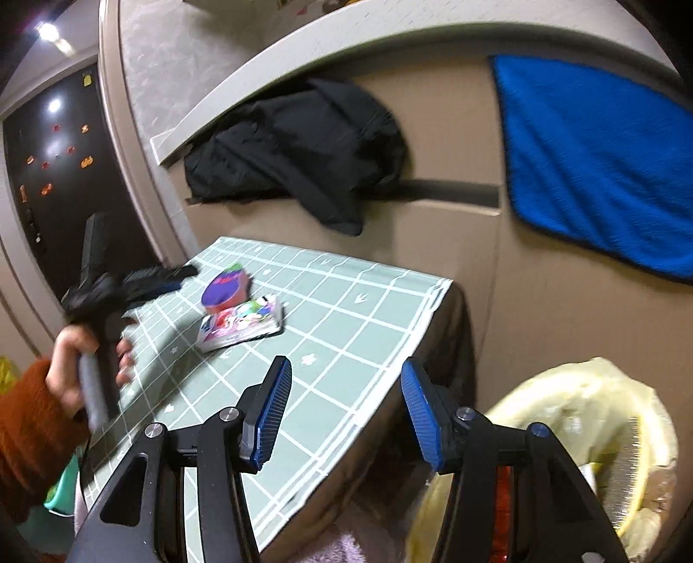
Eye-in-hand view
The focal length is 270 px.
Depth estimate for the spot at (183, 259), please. Around 32.8 inches.
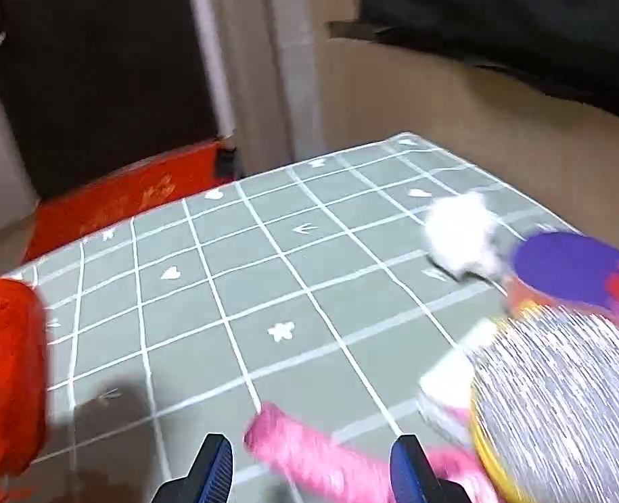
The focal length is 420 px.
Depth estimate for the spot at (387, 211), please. Around 11.9 inches.
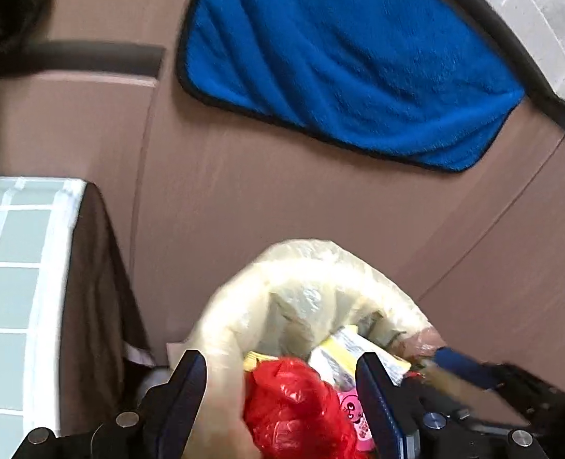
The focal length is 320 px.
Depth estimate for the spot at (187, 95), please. Around 8.9 inches.
